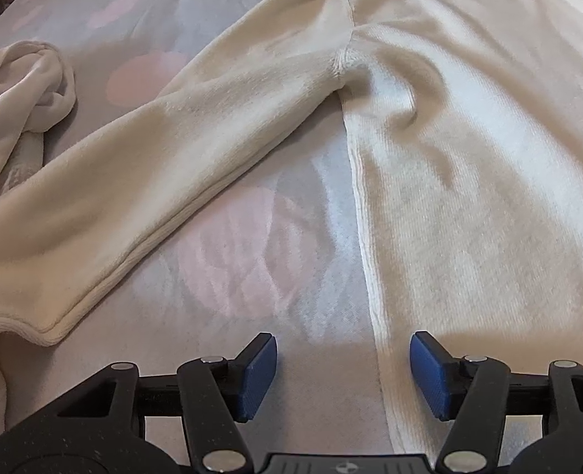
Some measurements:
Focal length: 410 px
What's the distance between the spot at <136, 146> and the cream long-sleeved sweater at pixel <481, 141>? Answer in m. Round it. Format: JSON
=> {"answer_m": 0.20}
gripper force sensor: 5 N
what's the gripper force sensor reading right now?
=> the gripper force sensor reads 5 N.
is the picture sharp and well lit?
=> yes, it's fairly clear with soft, even light and only gentle shadows.
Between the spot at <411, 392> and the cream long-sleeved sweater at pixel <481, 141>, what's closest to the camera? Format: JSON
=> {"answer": "spot at <411, 392>"}
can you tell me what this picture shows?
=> it shows a cream knit fabric item, probably a piece of clothing, spread over a greyish surface with a black two-fingered gripper at the bottom.
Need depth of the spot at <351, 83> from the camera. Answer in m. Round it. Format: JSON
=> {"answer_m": 0.24}
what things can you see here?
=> there's a cream knit garment or cloth, a greyish surface with faint pinkish round patches, and the black gripper fingers.
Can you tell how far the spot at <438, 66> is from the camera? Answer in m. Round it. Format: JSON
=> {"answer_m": 0.23}
